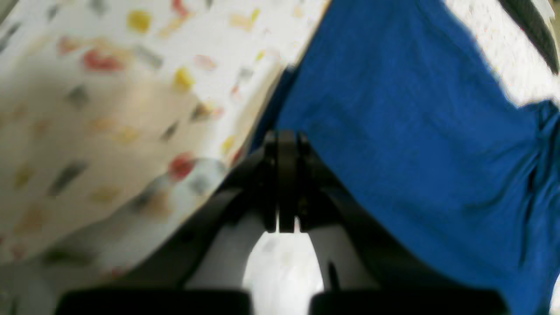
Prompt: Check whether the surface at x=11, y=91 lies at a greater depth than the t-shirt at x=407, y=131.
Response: nope

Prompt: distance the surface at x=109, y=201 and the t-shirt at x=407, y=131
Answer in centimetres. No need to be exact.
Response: 24 cm

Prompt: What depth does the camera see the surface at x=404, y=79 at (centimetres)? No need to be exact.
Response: 24 cm

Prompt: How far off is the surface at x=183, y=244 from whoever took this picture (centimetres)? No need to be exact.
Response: 6 cm

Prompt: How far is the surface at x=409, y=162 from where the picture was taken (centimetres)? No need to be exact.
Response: 23 cm

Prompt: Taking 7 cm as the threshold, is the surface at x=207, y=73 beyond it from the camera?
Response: yep

